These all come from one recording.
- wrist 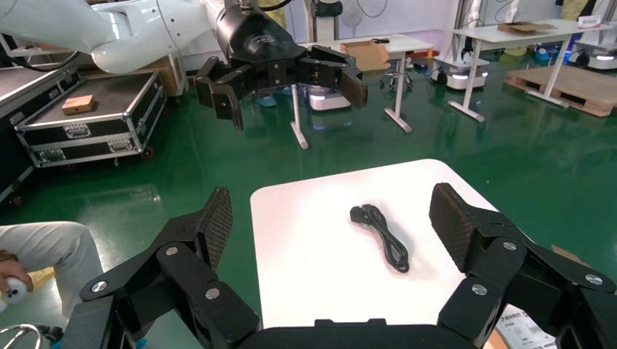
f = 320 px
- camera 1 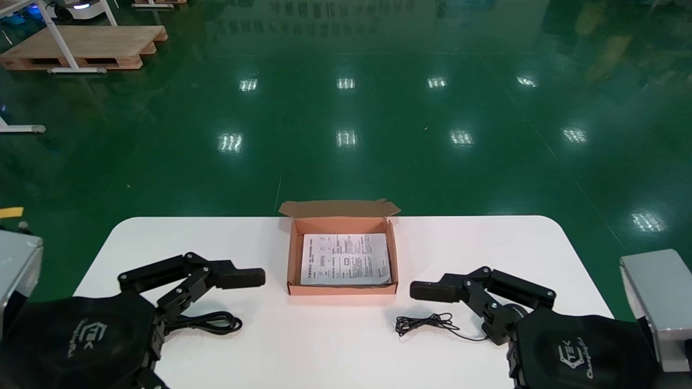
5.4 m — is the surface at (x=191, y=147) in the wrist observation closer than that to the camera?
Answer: Yes.
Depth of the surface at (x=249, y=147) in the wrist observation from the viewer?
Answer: 2.65 m.
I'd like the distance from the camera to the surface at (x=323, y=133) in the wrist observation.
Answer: 2.77 m.
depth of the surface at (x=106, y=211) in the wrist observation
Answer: 2.04 m.
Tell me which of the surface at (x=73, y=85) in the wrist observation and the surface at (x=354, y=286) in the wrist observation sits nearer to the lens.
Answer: The surface at (x=354, y=286) in the wrist observation.
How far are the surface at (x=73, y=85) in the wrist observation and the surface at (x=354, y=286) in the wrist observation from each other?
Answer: 3.28 m.
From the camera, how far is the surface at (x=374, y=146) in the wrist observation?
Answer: 2.54 m.
